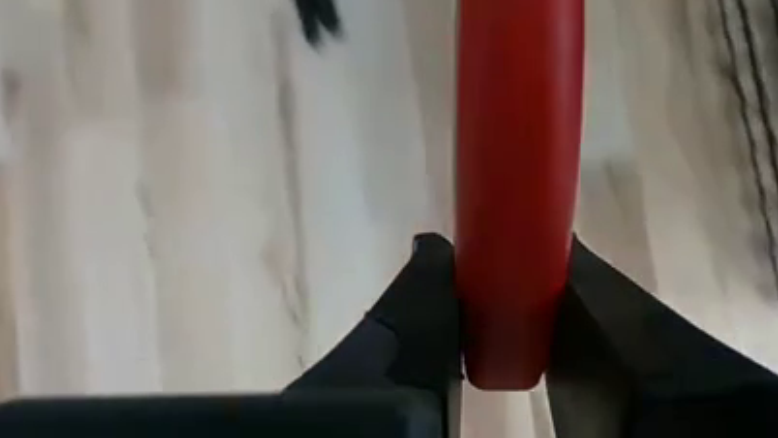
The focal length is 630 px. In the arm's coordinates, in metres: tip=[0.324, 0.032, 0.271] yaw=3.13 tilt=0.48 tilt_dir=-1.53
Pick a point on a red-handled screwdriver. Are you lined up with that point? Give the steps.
Red-handled screwdriver: pixel (517, 74)
Going straight down, the gripper lands at: (497, 260)
Error right in the picture ≈ 0.000 m
Error up in the picture ≈ 0.023 m
Picture right, in the arm's axes = (cos(yaw), sin(yaw)) = (cos(3.13), sin(3.13)) = (-1.000, 0.012)
Picture up, in the arm's axes = (-sin(yaw), cos(yaw)) = (-0.012, -1.000)
Move = error right * picture right + error up * picture up = 0.000 * (-1.000, 0.012) + 0.023 * (-0.012, -1.000) = (0.000, -0.023) m
Goal = tip + move = (0.324, 0.032) + (0.000, -0.023) = (0.324, 0.009) m
Length of the move = sqrt(0.000^2 + (-0.023)^2) = 0.023 m
Lined up (within 0.02 m)? 0.023 >= 0.02, so no
